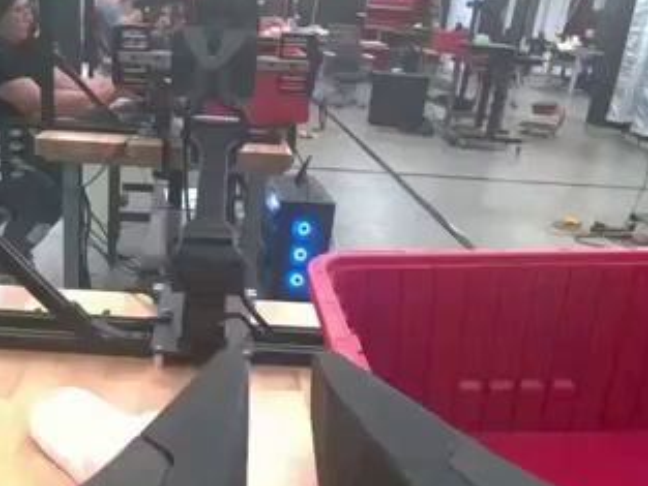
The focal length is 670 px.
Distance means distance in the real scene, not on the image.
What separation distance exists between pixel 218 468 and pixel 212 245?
2.439 ft

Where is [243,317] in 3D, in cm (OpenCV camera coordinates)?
(-10.8, 9.8, 88.1)

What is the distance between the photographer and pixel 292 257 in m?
2.96

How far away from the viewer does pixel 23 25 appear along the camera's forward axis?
6.518 ft

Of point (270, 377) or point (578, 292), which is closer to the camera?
point (578, 292)

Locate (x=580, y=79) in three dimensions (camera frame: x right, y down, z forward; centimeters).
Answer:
(209.7, -135.1, 605.3)

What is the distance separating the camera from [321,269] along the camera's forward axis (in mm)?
627

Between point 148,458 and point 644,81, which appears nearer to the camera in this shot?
point 148,458

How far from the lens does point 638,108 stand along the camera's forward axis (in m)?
5.63

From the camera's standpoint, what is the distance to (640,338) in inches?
28.76

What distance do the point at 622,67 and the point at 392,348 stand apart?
5.79m

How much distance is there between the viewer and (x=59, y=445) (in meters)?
0.61

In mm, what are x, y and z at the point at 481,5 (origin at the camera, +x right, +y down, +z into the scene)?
(1222, -1892, 5717)

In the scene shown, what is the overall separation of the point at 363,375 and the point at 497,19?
6087mm

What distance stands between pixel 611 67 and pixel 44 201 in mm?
5007

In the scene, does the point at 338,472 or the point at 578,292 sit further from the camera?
the point at 578,292

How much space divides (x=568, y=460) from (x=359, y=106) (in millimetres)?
5460

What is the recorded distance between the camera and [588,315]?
2.344ft

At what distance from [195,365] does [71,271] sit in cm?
148.2

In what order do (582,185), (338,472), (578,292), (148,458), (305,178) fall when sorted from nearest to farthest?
(148,458) < (338,472) < (578,292) < (305,178) < (582,185)

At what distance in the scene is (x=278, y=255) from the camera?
9.752 feet

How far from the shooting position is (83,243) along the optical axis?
2.14m

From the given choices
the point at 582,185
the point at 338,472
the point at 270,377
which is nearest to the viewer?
the point at 338,472
